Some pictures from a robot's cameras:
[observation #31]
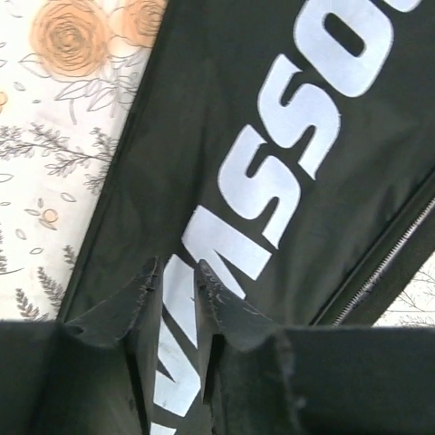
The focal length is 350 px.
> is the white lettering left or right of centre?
Right
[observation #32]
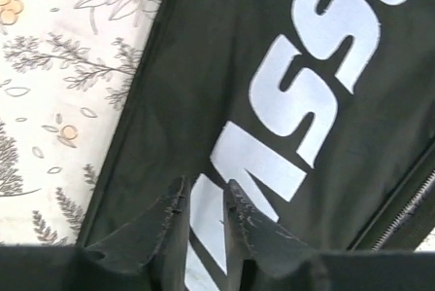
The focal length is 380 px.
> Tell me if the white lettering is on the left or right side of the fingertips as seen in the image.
Right
